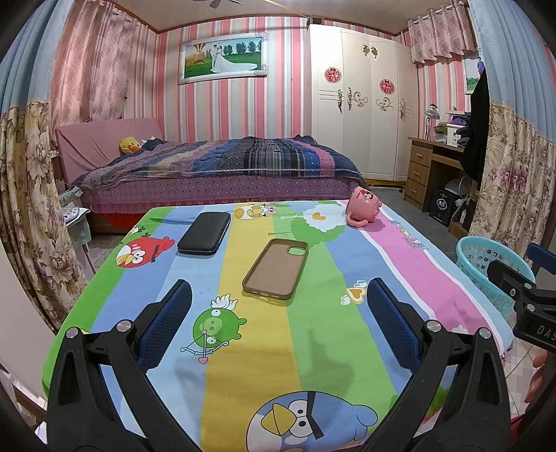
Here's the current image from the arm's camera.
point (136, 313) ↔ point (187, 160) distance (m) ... 1.19
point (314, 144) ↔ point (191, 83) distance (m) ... 2.24
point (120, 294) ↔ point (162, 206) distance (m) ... 1.11
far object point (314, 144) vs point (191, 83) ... point (191, 83)
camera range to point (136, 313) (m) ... 0.24
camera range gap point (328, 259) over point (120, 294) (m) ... 0.11
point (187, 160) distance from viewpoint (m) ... 1.24
